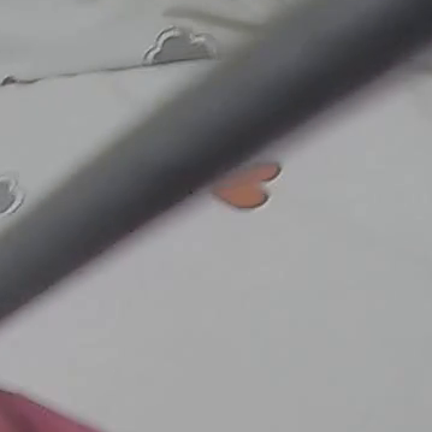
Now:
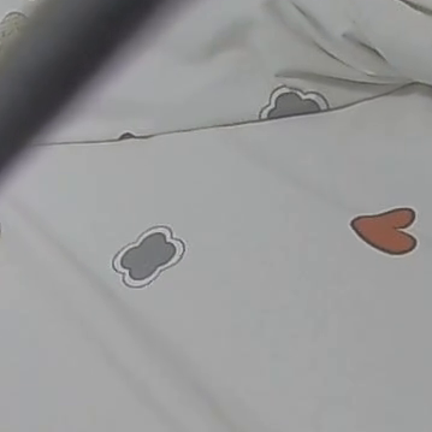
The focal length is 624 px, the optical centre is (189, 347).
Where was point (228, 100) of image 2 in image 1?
[113, 42]
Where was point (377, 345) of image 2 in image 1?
[194, 318]
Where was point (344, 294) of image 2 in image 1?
[174, 254]
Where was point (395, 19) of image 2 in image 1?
out of view
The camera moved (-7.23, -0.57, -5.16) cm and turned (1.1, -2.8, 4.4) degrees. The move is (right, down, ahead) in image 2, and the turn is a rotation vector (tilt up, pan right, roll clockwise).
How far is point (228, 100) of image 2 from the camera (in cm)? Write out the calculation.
Same point in image 1: (113, 42)
Lens distortion: too large to triangulate
Estimated depth: about 42.9 cm
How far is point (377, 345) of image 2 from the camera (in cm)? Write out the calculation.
Same point in image 1: (194, 318)
Lens distortion: small
Corrected for the turn = (194, 318) rotated by (-1.1, 2.8, -4.4) degrees = (223, 328)
Shift in x = 223 - 377 = -154 px
Pixels from centre = 223 - 189 = 34 px
Depth = (focal length * move right - pixels from centre * move ahead) / shift = (624 * (-7.23) - 34 * (-5.16)) / (-154) = (-4511.52 - (-175.44)) / (-154) = -4336.08 / (-154) = 28.2 cm
